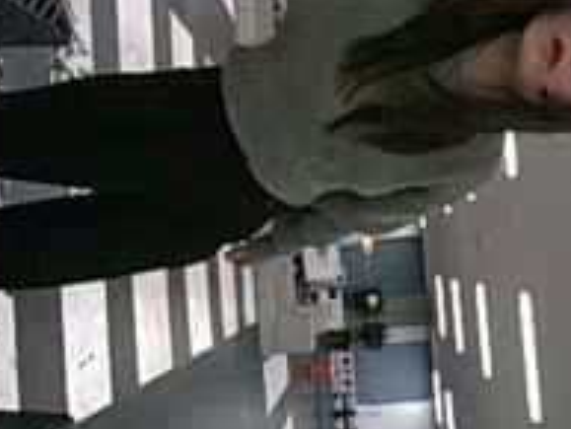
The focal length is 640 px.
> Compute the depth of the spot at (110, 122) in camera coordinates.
The spot at (110, 122) sits about 126.9 centimeters away.
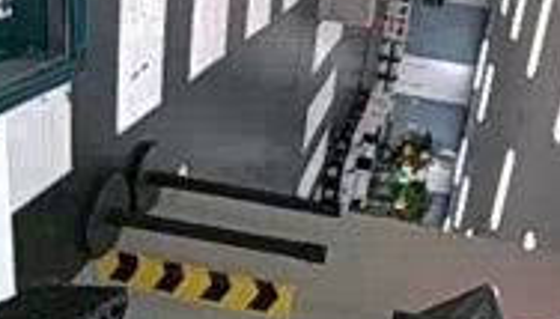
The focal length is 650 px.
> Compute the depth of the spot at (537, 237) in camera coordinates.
The spot at (537, 237) sits about 652.7 centimeters away.
